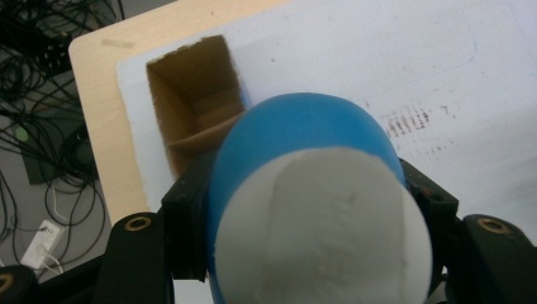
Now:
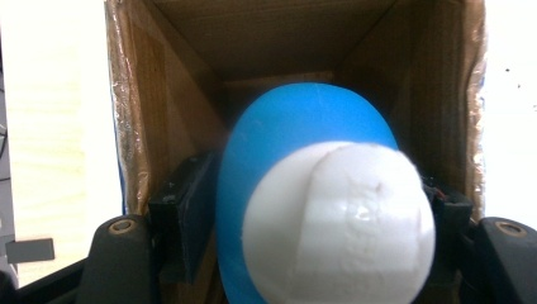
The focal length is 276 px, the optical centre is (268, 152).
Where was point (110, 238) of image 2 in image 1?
on the gripper
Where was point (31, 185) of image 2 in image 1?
hidden
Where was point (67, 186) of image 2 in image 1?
hidden
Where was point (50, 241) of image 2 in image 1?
hidden
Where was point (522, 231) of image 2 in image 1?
on the gripper
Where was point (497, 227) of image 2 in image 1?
on the gripper
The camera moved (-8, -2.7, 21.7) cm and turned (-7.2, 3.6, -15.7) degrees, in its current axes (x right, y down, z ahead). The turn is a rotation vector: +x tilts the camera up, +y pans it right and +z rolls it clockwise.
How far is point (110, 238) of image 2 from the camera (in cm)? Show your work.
Same point in image 1: it moves with the camera, so can't triangulate
Depth ≈ 5.8 cm
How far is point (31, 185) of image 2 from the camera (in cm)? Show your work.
Same point in image 1: hidden, so can't triangulate
Depth ≈ 26.4 cm
